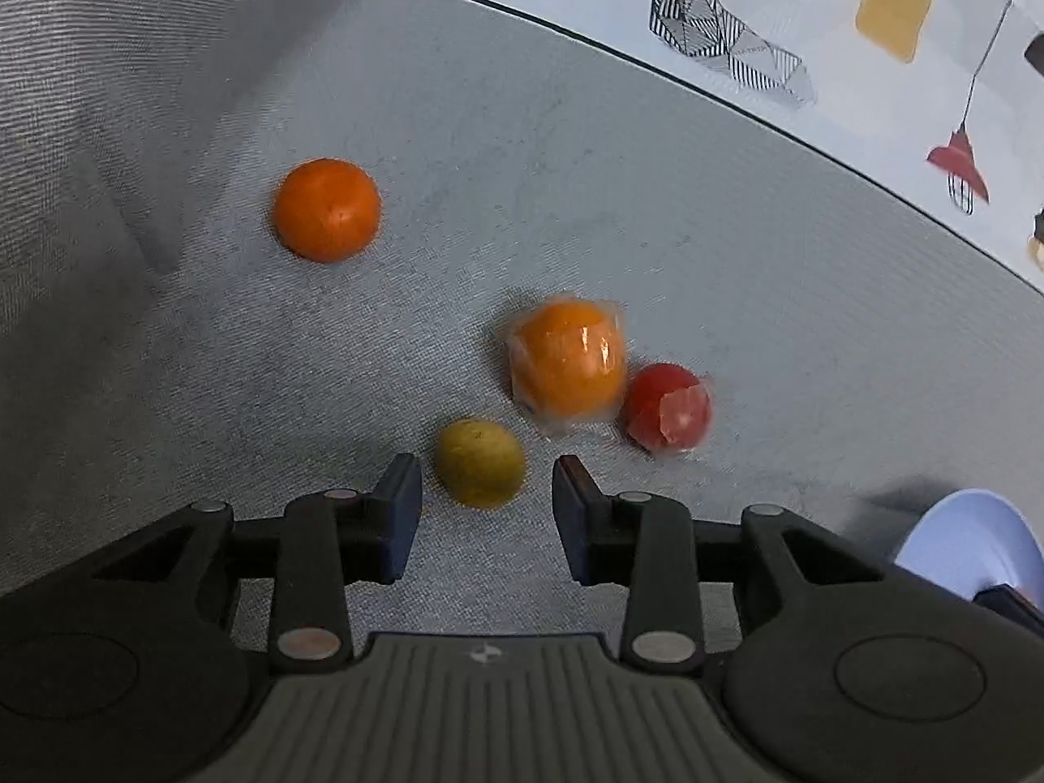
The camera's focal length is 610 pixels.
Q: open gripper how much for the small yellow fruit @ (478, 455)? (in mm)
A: 27 mm
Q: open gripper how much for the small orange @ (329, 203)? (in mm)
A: 38 mm
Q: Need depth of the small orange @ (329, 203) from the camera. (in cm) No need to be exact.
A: 20 cm
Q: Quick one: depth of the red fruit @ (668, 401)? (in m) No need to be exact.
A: 0.20 m
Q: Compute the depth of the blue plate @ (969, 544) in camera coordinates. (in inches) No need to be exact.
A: 9 in
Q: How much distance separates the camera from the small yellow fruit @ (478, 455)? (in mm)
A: 178 mm
